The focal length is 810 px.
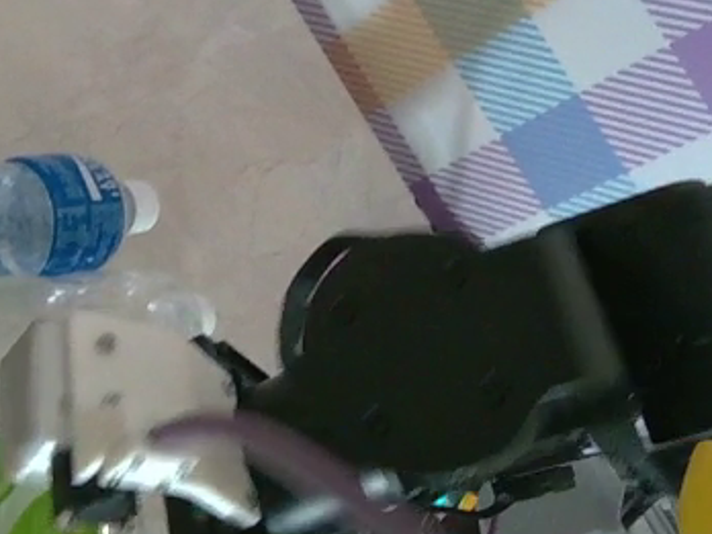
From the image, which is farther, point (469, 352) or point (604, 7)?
point (604, 7)

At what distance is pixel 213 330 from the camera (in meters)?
0.507

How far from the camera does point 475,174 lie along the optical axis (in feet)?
2.761

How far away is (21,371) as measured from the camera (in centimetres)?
21.6

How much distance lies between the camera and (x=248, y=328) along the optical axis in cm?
53.3

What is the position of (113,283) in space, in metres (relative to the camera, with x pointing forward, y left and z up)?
(0.455, 0.140, -0.009)

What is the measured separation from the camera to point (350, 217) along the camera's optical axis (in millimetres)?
687

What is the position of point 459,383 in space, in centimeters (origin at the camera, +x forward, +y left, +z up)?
(18.5, -2.2, -2.5)

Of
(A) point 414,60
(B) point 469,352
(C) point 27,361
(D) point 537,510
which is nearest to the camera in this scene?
(B) point 469,352

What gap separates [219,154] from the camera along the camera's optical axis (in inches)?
22.73

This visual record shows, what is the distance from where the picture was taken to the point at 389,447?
185mm

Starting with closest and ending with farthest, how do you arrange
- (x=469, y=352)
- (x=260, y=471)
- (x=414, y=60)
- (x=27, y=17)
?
(x=469, y=352) → (x=260, y=471) → (x=27, y=17) → (x=414, y=60)

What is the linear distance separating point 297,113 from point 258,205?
0.420 ft

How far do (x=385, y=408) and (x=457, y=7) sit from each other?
26.10 inches

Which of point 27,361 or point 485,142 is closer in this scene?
point 27,361

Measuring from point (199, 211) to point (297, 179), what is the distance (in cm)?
12.8

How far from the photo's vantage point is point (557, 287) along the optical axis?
184mm

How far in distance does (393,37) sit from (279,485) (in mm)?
645

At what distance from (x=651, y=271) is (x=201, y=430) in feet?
0.426

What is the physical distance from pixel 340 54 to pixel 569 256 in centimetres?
69.6

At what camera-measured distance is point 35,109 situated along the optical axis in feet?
1.499

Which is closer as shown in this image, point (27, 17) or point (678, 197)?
point (678, 197)

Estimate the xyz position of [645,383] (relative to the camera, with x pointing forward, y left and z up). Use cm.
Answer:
(21.7, -7.3, -2.9)
